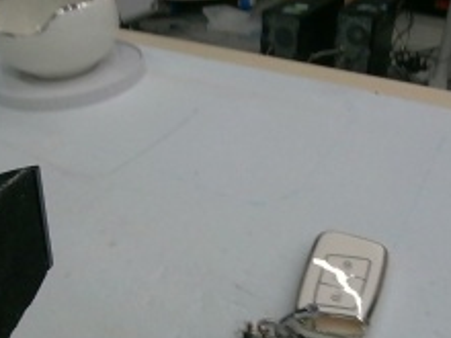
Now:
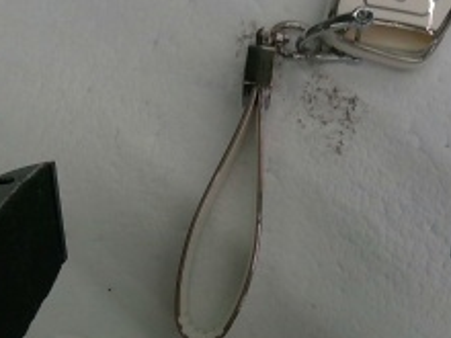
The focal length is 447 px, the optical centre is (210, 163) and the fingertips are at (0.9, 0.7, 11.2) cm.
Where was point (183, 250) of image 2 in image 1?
out of view
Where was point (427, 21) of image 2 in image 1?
[357, 312]
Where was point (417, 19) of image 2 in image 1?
[349, 311]
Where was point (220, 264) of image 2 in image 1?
out of view
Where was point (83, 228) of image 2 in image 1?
out of view
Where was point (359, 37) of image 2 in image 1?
[315, 326]
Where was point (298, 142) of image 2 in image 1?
out of view
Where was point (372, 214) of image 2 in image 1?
out of view
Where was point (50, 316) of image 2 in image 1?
out of view
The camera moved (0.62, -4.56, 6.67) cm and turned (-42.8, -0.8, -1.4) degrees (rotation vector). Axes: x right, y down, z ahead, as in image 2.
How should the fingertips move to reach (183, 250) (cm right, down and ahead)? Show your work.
Match in image 1: out of view, so can't triangulate
Depth by eye ≈ 12.9 cm
Right of the camera = (x - centre x) * depth / focal length = (183 - 210) * 12.9 / 447 = -0.8 cm
Down from the camera = (y - centre y) * depth / focal length = (250 - 163) * 12.9 / 447 = 2.5 cm
Offset = (right, down, depth) - fingertips = (-0.8, 2.5, 12.9) - (0.9, 0.7, 11.2) = (-1.7, 1.8, 1.7) cm
Would the fingertips close on that exact spot? no
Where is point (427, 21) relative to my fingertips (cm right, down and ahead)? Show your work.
Match in image 1: (357, 312)
Lens distortion: small
Corrected for the turn = (357, 312) rotated by (42.8, 0.8, 1.4) degrees = (371, -35)
Parallax in x = 371 - 427 = -56 px
Pixels from centre = 371 - 210 = 161 px
Depth = (focal length * move right - pixels from centre * move ahead) / parallax = (447 * 0.62 - 161 * 6.67) / (-56) = (277.14 - 1073.87) / (-56) = -796.73 / (-56) = 14.2 cm
Right of the camera = (x - centre x) * depth / focal length = (427 - 210) * 14.2 / 447 = 6.9 cm
Down from the camera = (y - centre y) * depth / focal length = (21 - 163) * 14.2 / 447 = -4.5 cm
Offset = (right, down, depth) - fingertips = (6.9, -4.5, 14.2) - (0.9, 0.7, 11.2) = (6.0, -5.2, 3.0) cm
Would the fingertips close on that exact spot? no
